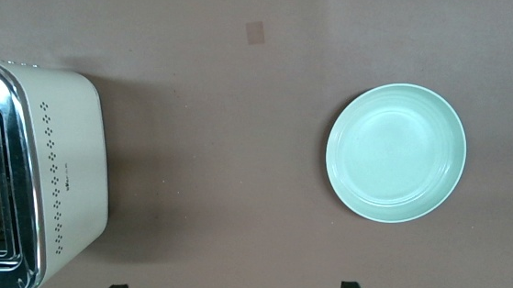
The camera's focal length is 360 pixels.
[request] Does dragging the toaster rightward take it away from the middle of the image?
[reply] no
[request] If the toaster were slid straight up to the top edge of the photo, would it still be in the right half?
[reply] no
